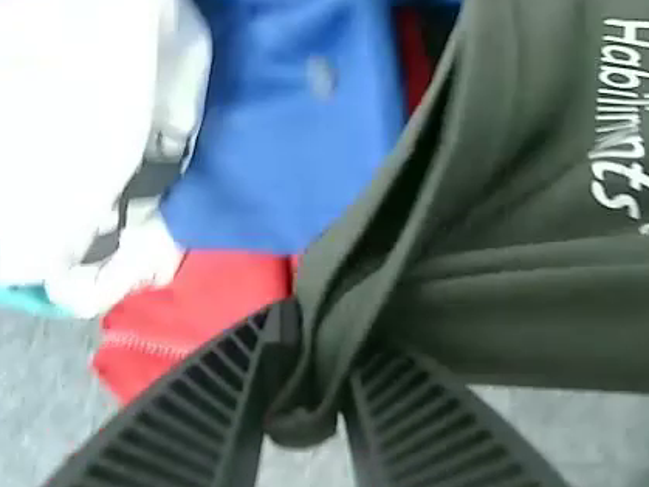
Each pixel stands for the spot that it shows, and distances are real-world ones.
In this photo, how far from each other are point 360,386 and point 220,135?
15.8 cm

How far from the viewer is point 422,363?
0.112 metres

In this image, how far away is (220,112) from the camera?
0.809ft

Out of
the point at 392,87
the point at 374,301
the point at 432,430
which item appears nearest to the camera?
the point at 432,430

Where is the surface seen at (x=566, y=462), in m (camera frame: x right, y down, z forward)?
(0.091, 0.083, 0.268)

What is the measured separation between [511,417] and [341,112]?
0.456 ft

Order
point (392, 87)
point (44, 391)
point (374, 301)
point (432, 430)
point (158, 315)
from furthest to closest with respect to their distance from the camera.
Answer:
point (44, 391), point (158, 315), point (392, 87), point (374, 301), point (432, 430)

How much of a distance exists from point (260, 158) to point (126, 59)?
58 mm

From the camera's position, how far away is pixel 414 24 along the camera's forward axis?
0.270 m

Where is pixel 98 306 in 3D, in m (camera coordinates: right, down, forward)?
(-0.094, 0.026, 0.297)

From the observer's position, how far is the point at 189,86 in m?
0.229

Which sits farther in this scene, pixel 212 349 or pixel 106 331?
pixel 106 331

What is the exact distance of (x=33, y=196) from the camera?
0.227 m

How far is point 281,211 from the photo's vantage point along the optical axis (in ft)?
0.820

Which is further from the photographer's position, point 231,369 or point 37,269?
point 37,269

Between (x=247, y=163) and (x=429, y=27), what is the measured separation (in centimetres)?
9.4

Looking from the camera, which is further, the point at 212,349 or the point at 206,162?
the point at 206,162

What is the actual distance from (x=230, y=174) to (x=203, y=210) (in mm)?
17

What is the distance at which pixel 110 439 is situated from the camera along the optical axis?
0.311ft

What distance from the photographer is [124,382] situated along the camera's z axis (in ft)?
0.986

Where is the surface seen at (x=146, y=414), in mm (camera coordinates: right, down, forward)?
(-25, 24, 100)

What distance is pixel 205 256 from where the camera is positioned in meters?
0.264

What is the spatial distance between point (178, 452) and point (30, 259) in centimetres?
15.5
